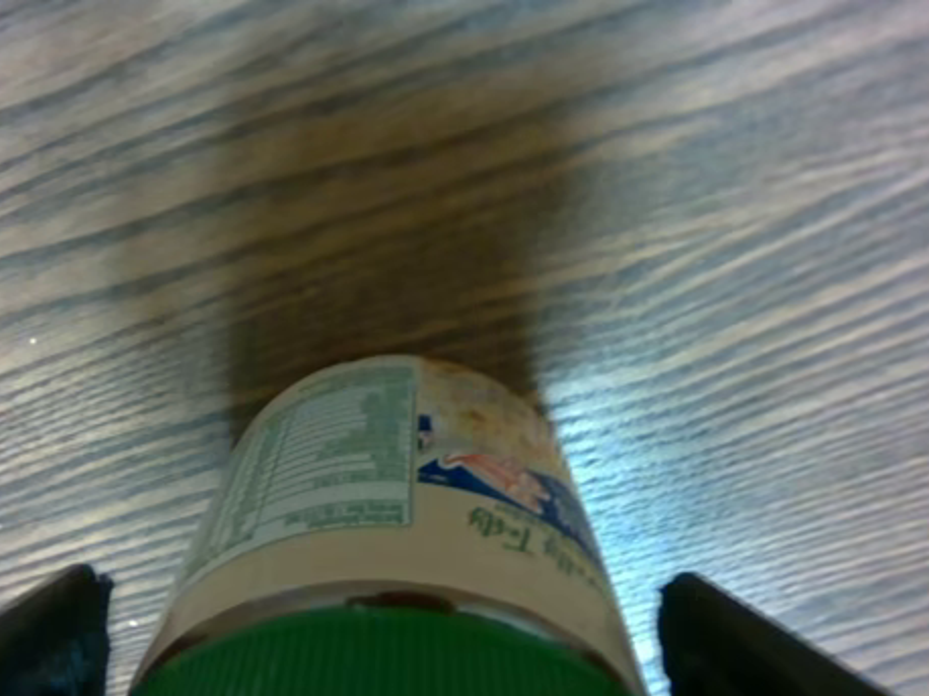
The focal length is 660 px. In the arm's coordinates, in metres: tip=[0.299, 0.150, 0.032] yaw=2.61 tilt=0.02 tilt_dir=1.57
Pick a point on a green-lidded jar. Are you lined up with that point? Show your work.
Green-lidded jar: pixel (392, 601)
Spot straight below the gripper: (400, 452)
Gap right in the picture ≈ -0.001 m
Gap up in the picture ≈ 0.021 m, after correcting for the viewing angle (in raw pixels, the point is below the landing spot)
Picture right, in the arm's axes = (cos(yaw), sin(yaw)) = (cos(2.61), sin(2.61)) = (-0.862, 0.507)
Picture up, in the arm's axes = (-sin(yaw), cos(yaw)) = (-0.507, -0.862)
Move = gap right × picture right + gap up × picture up = -0.001 × (-0.862, 0.507) + 0.021 × (-0.507, -0.862) = (-0.010, -0.019) m
Goal = tip + move = (0.299, 0.150) + (-0.010, -0.019) = (0.289, 0.131) m
Length of the move = √((-0.010)² + (-0.019)²) = 0.021 m
Lined up (within 0.02 m)? 0.021 ≥ 0.02, so no
